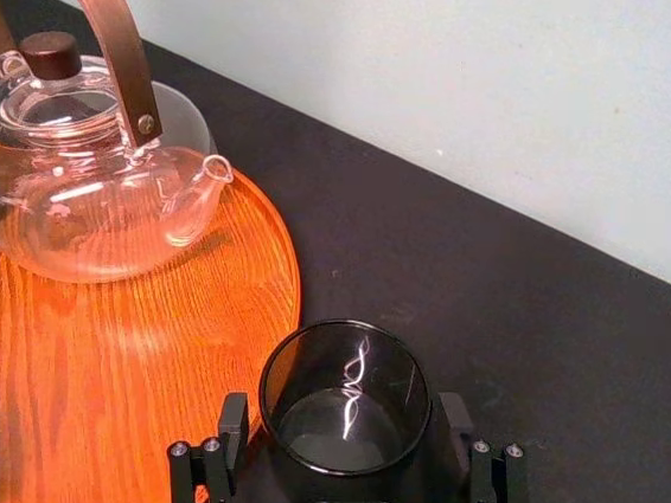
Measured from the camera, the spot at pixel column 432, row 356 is 10.0 inches away.
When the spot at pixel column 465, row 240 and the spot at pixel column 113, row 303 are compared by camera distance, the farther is the spot at pixel column 465, row 240.
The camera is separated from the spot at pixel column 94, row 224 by 9.6 inches.
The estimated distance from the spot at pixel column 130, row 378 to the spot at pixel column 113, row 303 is 2.2 inches.
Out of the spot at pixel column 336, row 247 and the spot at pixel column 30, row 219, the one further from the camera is the spot at pixel column 336, row 247.
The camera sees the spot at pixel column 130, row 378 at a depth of 9.3 inches.
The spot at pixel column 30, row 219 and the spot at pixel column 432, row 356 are 8.9 inches apart.
